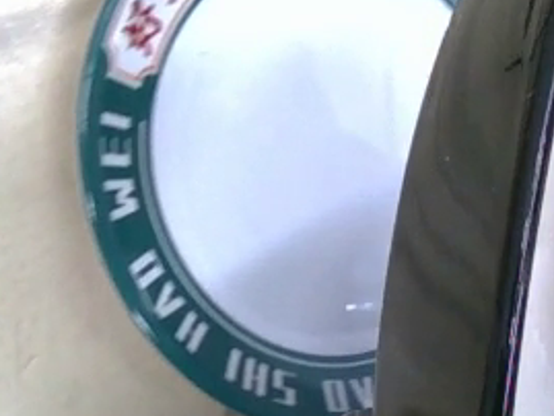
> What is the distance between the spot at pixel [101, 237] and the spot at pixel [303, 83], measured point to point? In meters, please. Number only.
0.093
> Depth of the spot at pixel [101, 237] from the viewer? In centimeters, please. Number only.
27.5
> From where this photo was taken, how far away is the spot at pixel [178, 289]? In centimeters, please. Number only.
29.5
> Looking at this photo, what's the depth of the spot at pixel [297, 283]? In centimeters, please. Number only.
32.1
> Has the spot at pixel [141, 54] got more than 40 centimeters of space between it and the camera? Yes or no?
No
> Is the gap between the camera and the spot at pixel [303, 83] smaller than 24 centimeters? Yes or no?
No
